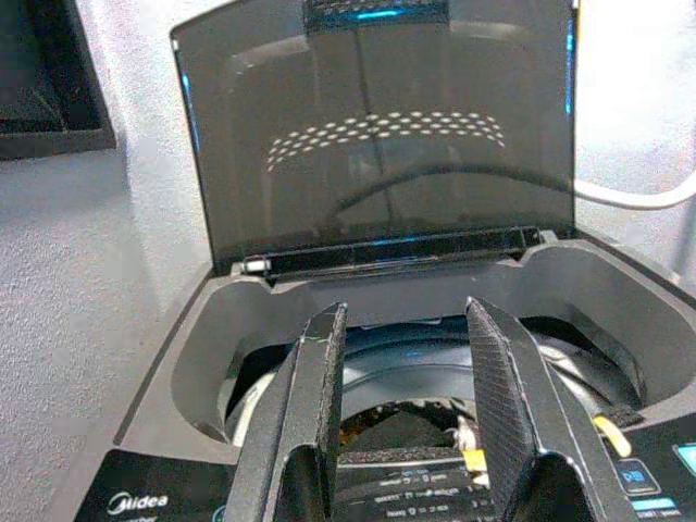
Locate the drum and estimate the distance from the camera (millimetres).
Answer:
(404, 381), 582 millimeters
